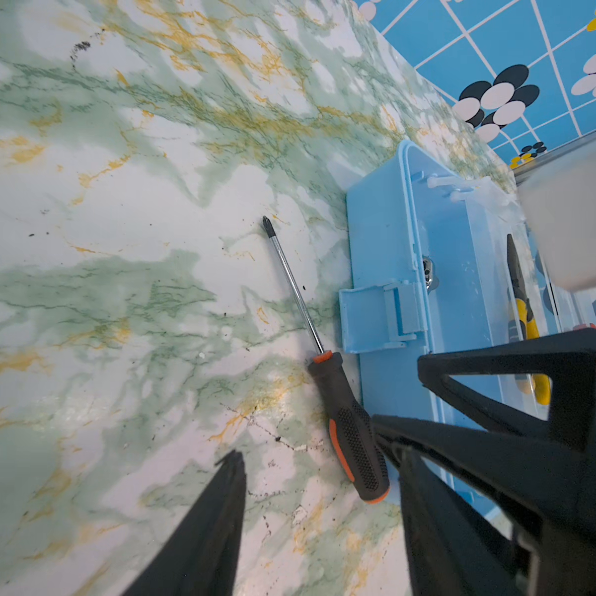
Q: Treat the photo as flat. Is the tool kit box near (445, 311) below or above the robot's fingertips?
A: above
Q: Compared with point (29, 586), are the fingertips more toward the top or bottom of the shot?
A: top
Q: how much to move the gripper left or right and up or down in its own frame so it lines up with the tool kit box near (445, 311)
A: right 0.140 metres, down 0.111 metres
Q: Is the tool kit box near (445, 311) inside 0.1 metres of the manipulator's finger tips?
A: nope
